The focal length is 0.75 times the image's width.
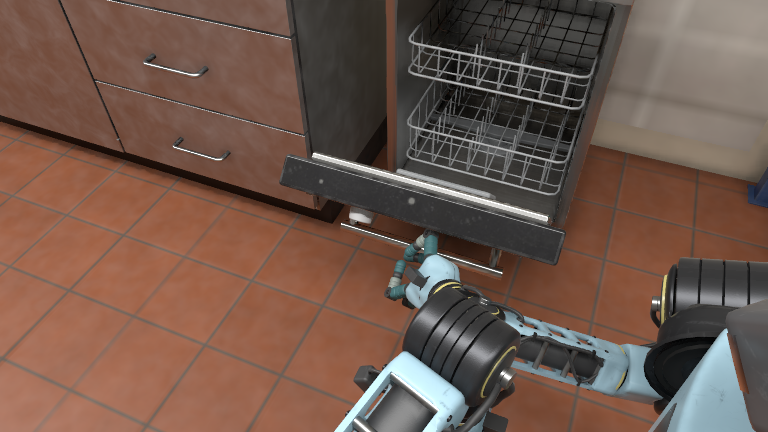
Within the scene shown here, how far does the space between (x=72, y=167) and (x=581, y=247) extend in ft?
4.90

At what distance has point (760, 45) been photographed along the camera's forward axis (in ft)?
4.64

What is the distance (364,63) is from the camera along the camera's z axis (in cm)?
146.9

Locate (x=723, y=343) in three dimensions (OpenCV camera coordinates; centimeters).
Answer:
(26.1, 9.8, 44.4)

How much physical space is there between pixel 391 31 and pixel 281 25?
0.788 ft

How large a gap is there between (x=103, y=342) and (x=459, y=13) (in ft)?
4.07

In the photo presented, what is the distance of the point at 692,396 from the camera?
16.34 inches

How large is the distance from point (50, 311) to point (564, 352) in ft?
3.97

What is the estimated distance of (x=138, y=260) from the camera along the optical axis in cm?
148.9

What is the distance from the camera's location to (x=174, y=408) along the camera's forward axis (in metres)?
1.21

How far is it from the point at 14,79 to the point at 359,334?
3.869 ft

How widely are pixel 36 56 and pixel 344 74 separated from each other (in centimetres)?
79.8

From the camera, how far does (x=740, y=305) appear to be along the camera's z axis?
50.4cm

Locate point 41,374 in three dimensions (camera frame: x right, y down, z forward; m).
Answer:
(-0.751, 0.347, 1.266)

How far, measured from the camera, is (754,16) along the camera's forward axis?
4.517ft

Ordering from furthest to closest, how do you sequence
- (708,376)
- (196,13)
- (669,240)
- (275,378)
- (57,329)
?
(669,240), (57,329), (275,378), (196,13), (708,376)

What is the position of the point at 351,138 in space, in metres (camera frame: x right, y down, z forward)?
(-0.086, -0.205, 1.528)

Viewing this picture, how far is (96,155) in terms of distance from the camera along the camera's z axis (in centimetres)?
178.4

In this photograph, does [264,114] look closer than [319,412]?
No

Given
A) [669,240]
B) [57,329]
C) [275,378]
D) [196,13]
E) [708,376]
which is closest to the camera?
[708,376]

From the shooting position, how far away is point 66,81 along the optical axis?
1490 millimetres

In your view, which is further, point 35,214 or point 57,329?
point 35,214

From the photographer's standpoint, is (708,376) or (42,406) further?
(42,406)
